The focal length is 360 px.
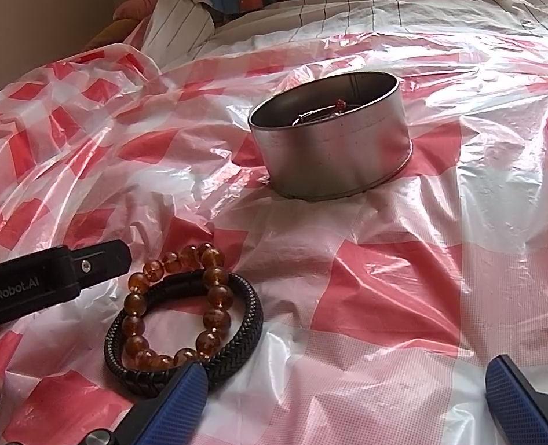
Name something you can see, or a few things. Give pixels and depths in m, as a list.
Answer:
- metal tin [339,151]: 0.189 m

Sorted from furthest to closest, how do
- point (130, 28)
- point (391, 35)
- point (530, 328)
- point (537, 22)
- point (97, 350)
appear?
1. point (130, 28)
2. point (537, 22)
3. point (391, 35)
4. point (97, 350)
5. point (530, 328)

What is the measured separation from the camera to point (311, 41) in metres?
0.456

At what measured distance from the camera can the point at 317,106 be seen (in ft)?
0.861

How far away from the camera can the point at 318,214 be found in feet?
0.626

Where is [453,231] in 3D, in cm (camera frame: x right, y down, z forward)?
(7.8, 0.3, 14.2)

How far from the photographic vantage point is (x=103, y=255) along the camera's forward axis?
0.158 metres

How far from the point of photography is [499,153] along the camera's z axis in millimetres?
167

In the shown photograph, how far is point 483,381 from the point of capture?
8.9cm

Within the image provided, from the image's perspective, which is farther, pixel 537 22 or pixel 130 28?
pixel 130 28

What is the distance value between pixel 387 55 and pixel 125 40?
57.2 centimetres

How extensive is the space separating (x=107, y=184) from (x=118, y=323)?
0.136m

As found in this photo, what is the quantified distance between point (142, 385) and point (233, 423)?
0.138 feet

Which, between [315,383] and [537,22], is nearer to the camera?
[315,383]

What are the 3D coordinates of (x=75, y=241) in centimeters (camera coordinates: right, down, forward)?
(-14.2, 0.9, 22.6)

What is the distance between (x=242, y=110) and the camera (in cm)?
30.4

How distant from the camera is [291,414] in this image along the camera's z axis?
0.103 metres

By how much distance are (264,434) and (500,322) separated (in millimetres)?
90
